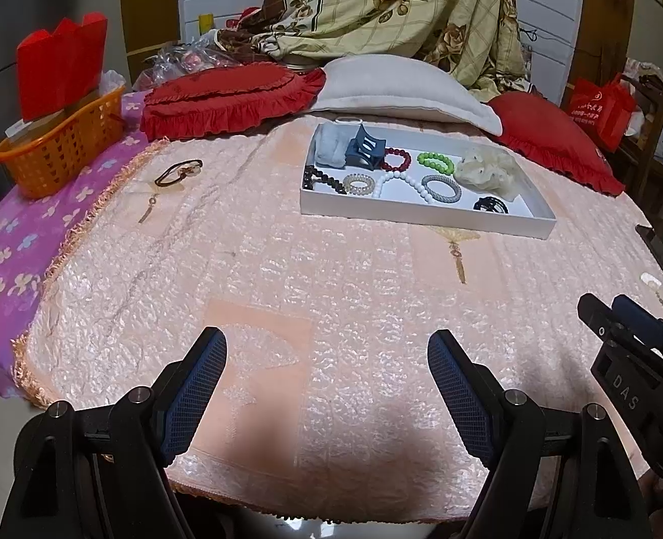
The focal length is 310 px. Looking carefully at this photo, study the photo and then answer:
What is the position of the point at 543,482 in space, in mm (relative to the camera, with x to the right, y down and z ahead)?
(166, 169, 157)

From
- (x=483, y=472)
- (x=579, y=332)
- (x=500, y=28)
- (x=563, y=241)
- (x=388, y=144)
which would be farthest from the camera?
(x=500, y=28)

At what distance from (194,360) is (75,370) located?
0.739 feet

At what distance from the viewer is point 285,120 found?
51.7 cm

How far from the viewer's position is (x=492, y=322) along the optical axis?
26.2 centimetres

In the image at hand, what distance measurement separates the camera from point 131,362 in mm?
213

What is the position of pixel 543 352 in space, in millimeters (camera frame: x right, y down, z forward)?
(201, 81, 238)

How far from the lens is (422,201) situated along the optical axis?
1.258 ft

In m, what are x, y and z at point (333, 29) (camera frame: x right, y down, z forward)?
(0.010, -0.830, 0.844)

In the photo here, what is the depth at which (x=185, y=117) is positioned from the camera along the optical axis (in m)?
0.473

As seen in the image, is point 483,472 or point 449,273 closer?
point 483,472

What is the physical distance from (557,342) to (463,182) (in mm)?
263

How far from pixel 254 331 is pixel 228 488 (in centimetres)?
12.8

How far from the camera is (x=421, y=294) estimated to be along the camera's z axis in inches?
11.14

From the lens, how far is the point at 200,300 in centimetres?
26.5

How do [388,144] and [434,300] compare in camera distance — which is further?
[388,144]

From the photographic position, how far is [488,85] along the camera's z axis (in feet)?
3.059

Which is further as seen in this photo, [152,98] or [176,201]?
[152,98]

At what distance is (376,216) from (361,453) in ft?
0.820

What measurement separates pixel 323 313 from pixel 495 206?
0.292 m

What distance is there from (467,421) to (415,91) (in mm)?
601

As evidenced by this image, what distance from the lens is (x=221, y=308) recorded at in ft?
0.855

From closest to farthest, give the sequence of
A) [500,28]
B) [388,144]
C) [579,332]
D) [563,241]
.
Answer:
[579,332] < [563,241] < [388,144] < [500,28]
